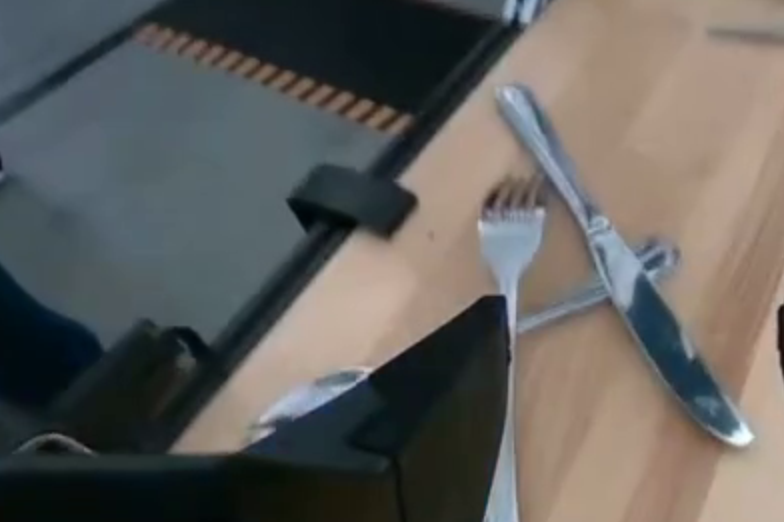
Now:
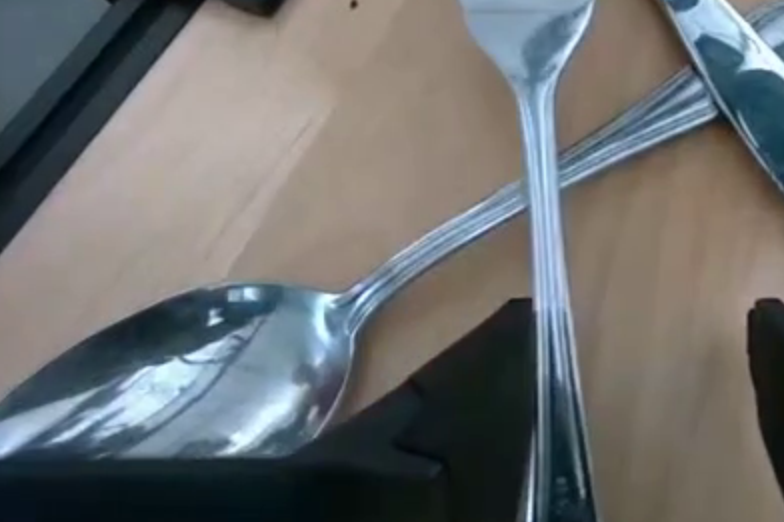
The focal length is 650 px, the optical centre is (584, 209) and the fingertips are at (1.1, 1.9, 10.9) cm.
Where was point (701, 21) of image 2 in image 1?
[601, 249]
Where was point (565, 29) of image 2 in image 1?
[527, 249]
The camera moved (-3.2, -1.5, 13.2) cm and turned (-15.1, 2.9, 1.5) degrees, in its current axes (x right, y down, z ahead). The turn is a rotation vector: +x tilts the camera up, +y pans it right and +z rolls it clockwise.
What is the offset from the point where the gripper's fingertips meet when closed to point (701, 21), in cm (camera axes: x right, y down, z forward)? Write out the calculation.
Match in image 1: (601, 249)
Lens distortion: small
Corrected for the turn = (601, 249) rotated by (15.1, -2.9, -1.5) degrees = (567, 76)
Shift in x = 567 − 701 = -134 px
Pixels from centre = 567 − 584 = -17 px
Depth = (focal length × move right − pixels from centre × move ahead) / shift = (650 × (-3.2) − (-17) × 13.2) / (-134) = (-2080 − (-224.4)) / (-134) = -1855.6 / (-134) = 13.8 cm
Right of the camera = (x − centre x) × depth / focal length = (701 − 584) × 13.8 / 650 = 2.5 cm
Down from the camera = (y − centre y) × depth / focal length = (21 − 209) × 13.8 / 650 = -4.0 cm
Offset = (right, down, depth) − fingertips = (2.5, -4.0, 13.8) − (1.1, 1.9, 10.9) = (1.4, -5.9, 2.9) cm
Between the fingers? no
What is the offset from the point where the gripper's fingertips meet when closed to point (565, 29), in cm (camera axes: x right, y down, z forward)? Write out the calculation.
Match in image 1: (527, 249)
Lens distortion: small
Corrected for the turn = (527, 249) rotated by (15.1, -2.9, -1.5) degrees = (491, 78)
Shift in x = 491 − 565 = -74 px
Pixels from centre = 491 − 584 = -93 px
Depth = (focal length × move right − pixels from centre × move ahead) / shift = (650 × (-3.2) − (-93) × 13.2) / (-74) = (-2080 − (-1227.6)) / (-74) = -852.4 / (-74) = 11.5 cm
Right of the camera = (x − centre x) × depth / focal length = (565 − 584) × 11.5 / 650 = -0.3 cm
Down from the camera = (y − centre y) × depth / focal length = (29 − 209) × 11.5 / 650 = -3.2 cm
Offset = (right, down, depth) − fingertips = (-0.3, -3.2, 11.5) − (1.1, 1.9, 10.9) = (-1.4, -5.1, 0.6) cm
Between the fingers? no
